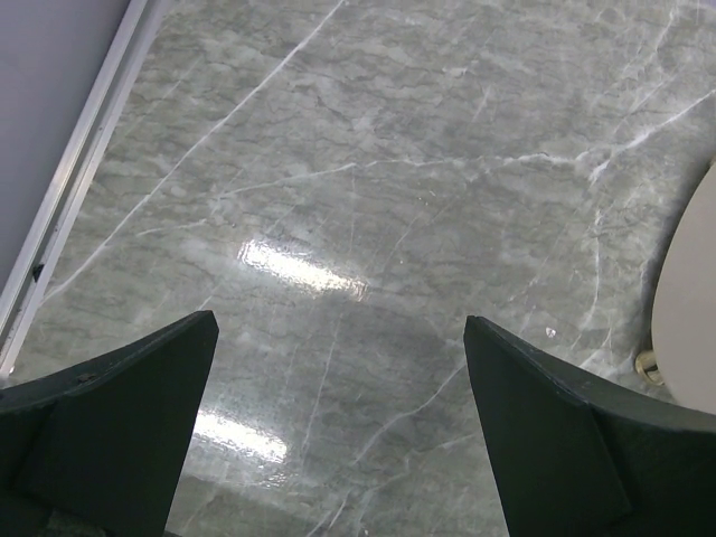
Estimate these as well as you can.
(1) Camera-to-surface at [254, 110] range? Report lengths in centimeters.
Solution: About 29.7 centimetres from the camera.
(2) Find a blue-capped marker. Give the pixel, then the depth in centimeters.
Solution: No blue-capped marker in view, so I can't say.
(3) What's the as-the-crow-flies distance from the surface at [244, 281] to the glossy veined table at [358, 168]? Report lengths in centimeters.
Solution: About 10.8 centimetres, straight-line.
